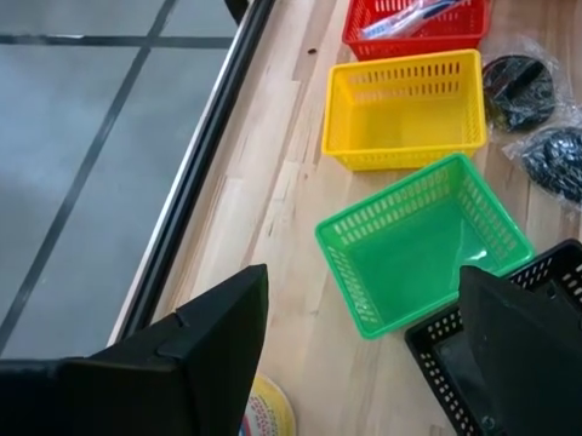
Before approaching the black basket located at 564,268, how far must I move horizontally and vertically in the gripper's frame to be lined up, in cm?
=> Right 18.2 centimeters, down 8.9 centimeters.
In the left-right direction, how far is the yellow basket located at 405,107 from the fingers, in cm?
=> Right 7.5 centimeters.
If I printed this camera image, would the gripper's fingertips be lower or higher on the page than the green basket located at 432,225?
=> Lower.
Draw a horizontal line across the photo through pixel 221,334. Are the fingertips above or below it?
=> Above.
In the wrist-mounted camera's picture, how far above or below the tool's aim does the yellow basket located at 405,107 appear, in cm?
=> Up 2.7 centimeters.
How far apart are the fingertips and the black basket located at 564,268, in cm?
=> About 27.8 centimeters.
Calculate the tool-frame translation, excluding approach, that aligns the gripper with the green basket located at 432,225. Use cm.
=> Right 9.1 centimeters, down 8.0 centimeters.
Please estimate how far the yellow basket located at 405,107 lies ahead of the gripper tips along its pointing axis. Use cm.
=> About 36.6 centimeters.
